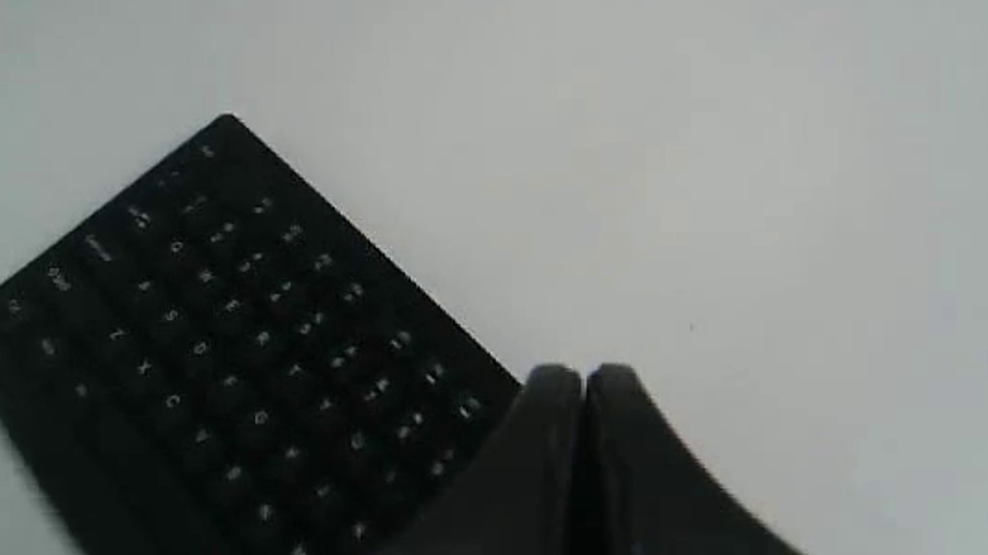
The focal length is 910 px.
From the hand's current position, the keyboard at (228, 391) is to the left.
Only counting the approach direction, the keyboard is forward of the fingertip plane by 8 in.
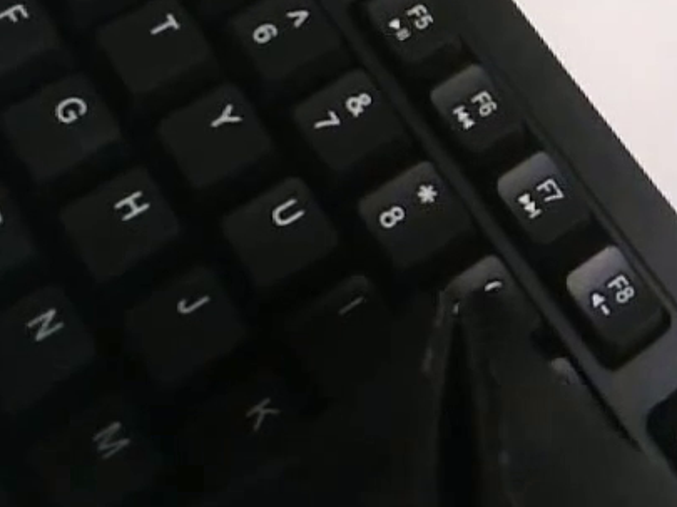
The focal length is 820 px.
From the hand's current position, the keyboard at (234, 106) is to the left.
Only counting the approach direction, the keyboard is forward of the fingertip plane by 1 in.
